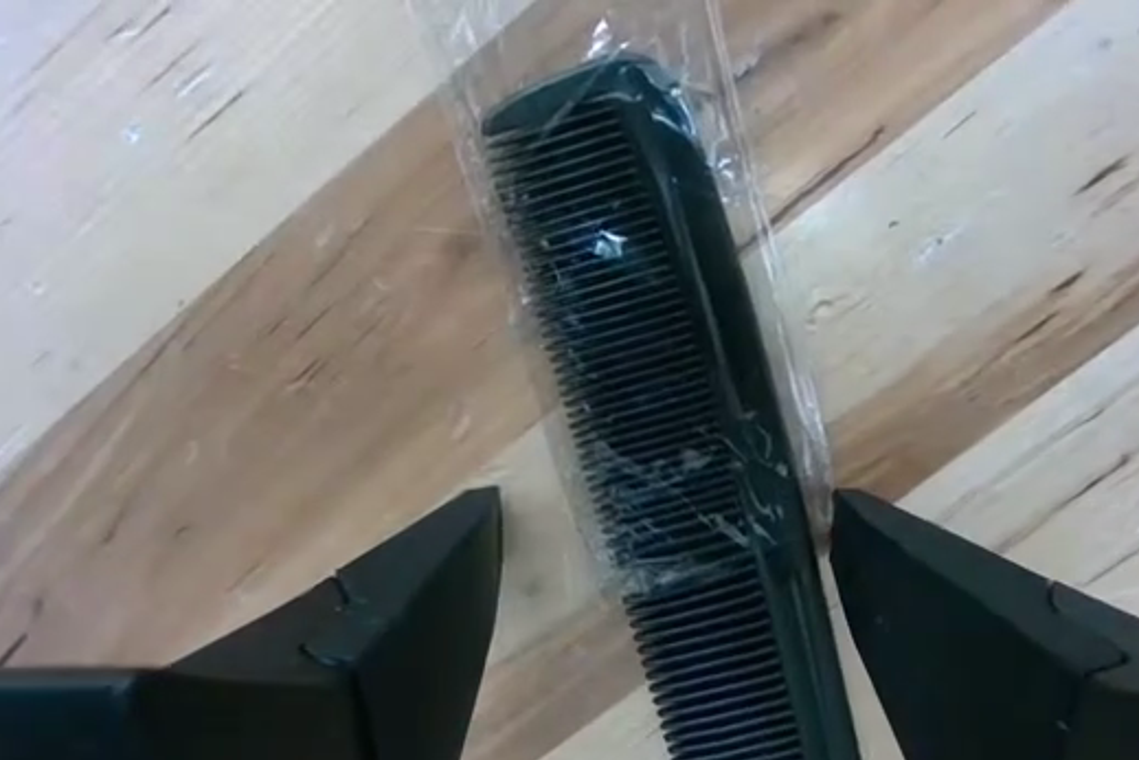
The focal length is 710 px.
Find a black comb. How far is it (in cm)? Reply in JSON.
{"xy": [600, 172], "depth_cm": 9.5}
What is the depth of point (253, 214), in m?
0.102
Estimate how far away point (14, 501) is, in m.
0.112
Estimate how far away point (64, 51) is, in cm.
9.9
